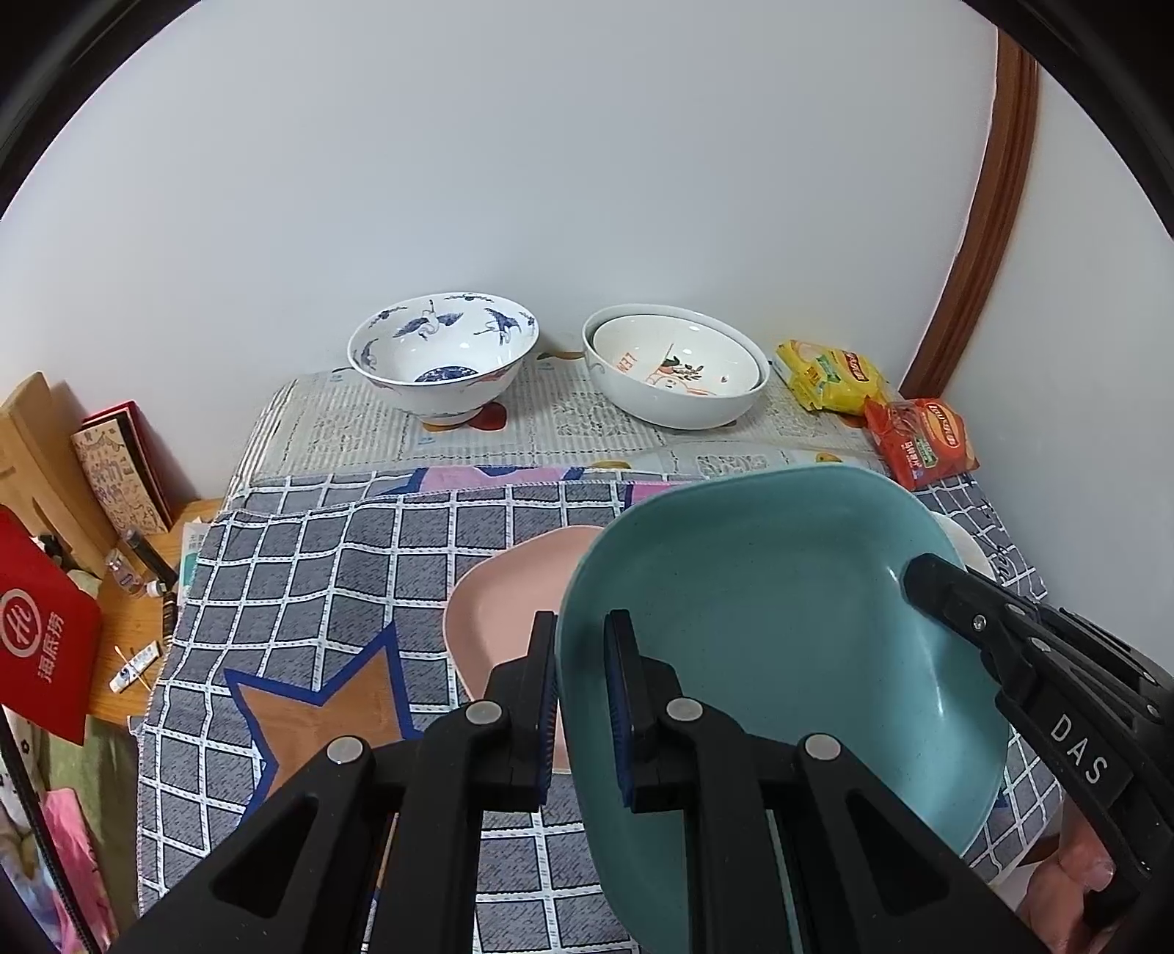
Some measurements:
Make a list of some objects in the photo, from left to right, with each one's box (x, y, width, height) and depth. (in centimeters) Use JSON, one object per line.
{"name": "blue and white bowl", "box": [348, 292, 191, 133], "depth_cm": 45.2}
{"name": "pink plate", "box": [442, 525, 160, 246], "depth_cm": 27.6}
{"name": "white bowl", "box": [583, 305, 187, 125], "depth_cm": 38.6}
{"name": "white bowl", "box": [591, 314, 169, 82], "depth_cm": 50.3}
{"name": "yellow snack bag", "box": [770, 340, 116, 75], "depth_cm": 46.5}
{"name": "red snack bag", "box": [864, 398, 115, 93], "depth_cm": 40.5}

